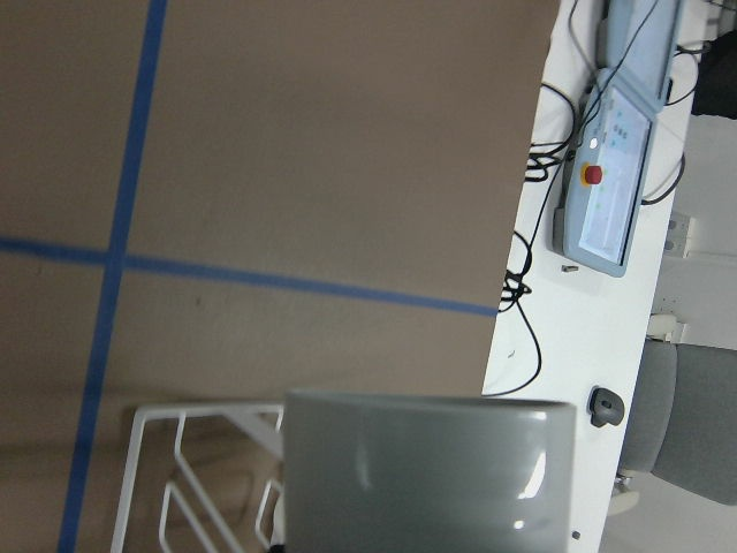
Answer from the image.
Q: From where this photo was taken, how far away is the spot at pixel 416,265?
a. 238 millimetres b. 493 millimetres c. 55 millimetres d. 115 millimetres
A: b
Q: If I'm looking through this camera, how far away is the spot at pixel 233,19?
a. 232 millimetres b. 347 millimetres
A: b
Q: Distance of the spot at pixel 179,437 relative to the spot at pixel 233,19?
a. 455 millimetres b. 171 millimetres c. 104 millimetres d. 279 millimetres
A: d
